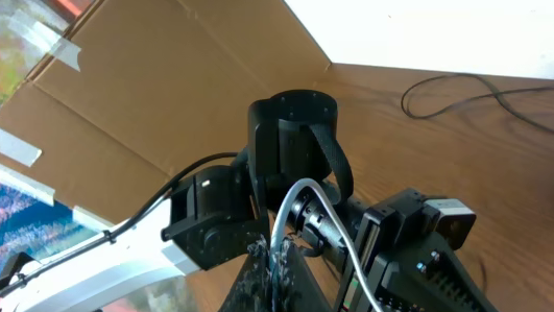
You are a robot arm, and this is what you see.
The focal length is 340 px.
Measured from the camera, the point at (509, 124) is 0.600 meters away.
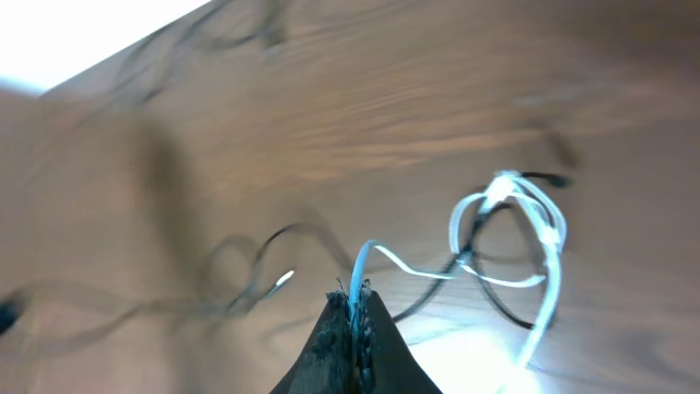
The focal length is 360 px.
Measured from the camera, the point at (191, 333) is 0.579 meters away.
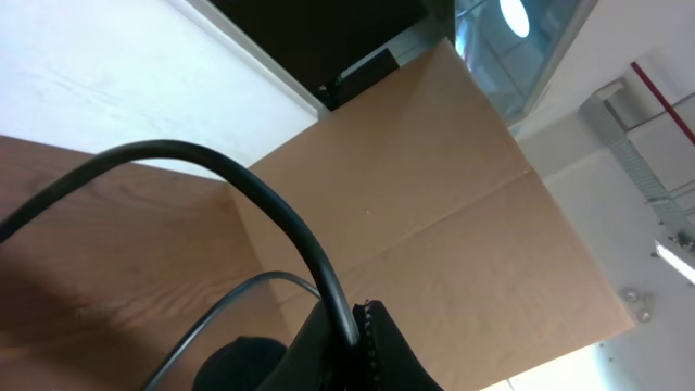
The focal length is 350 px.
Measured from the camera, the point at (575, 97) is 2.573 meters away.
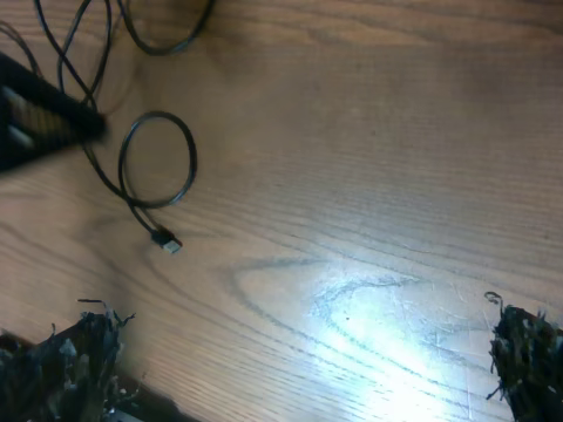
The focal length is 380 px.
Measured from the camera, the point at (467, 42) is 0.272 meters away.
